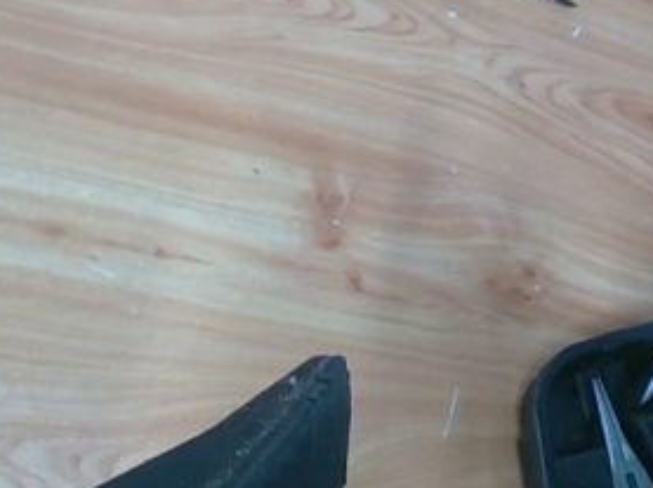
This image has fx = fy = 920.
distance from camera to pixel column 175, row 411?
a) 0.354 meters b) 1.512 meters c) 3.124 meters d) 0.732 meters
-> a
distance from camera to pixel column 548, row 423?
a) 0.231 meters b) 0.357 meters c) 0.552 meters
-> b
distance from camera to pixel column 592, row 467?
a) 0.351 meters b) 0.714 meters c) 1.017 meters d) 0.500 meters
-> a
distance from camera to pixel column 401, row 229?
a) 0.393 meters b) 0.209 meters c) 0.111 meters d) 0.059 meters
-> a
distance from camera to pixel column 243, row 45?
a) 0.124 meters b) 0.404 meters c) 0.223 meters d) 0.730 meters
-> b
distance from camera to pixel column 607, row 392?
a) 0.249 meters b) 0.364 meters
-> b
